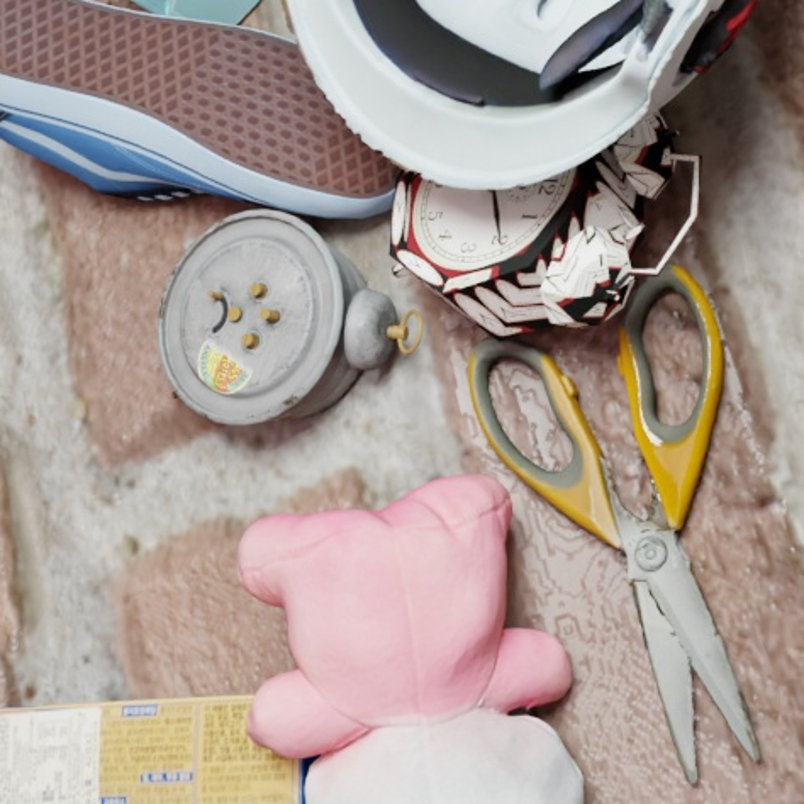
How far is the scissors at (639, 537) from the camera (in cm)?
69.4
